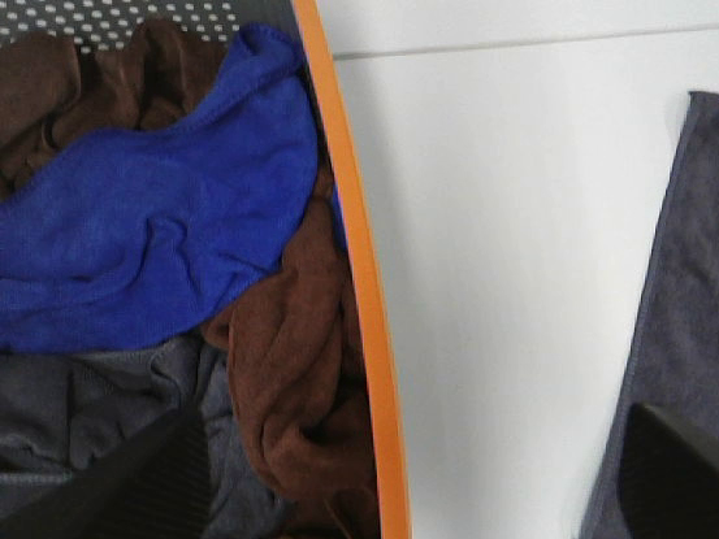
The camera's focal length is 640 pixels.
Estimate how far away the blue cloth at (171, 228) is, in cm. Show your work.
Real size ≈ 12.0 cm
Endpoints: (104, 130), (223, 305)
Size in the image = √((223 − 104)² + (305 − 130)²) = 212 px
Depth = focal length × real size ÷ size in the image = 640 × 12.0 ÷ 212 = 36.2 cm
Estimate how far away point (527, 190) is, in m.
0.45
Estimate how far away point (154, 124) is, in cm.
38.8
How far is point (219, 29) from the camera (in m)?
0.38
